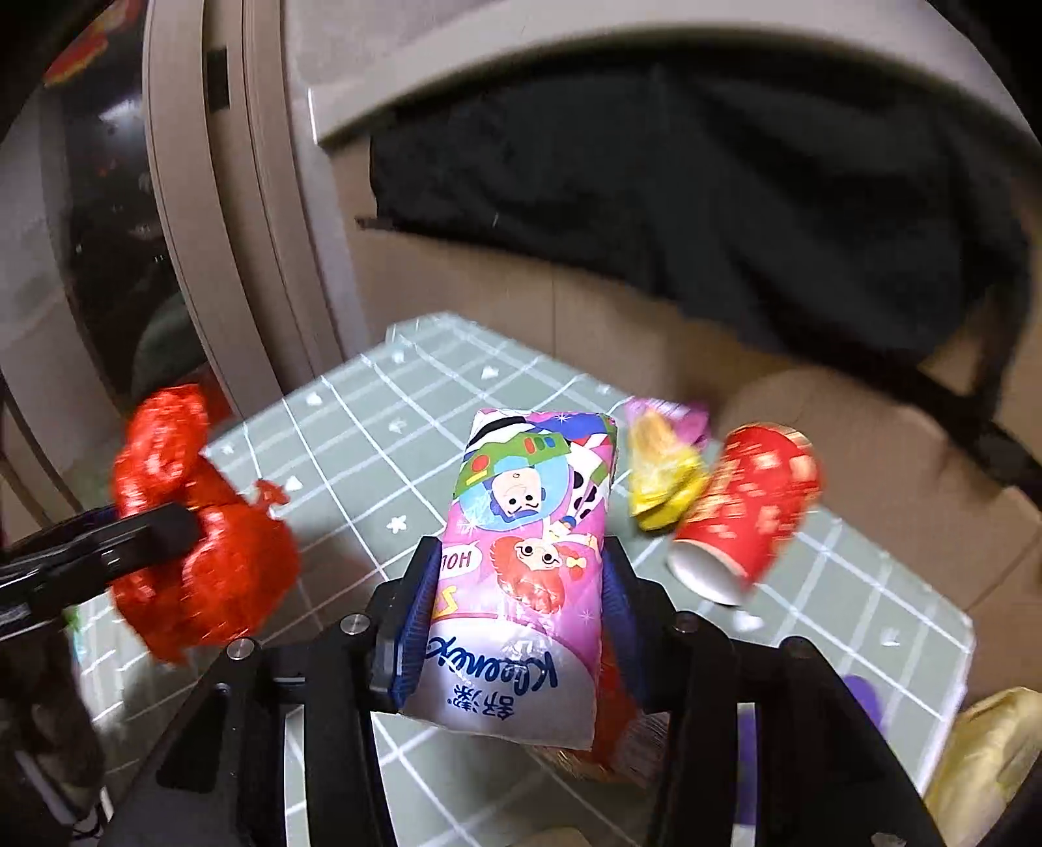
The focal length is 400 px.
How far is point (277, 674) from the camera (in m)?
0.062
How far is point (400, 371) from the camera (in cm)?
37.8
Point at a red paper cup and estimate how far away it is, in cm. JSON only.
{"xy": [765, 483], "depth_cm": 16.9}
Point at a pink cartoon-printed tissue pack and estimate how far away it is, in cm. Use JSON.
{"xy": [512, 662], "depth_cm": 8.3}
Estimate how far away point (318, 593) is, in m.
0.203
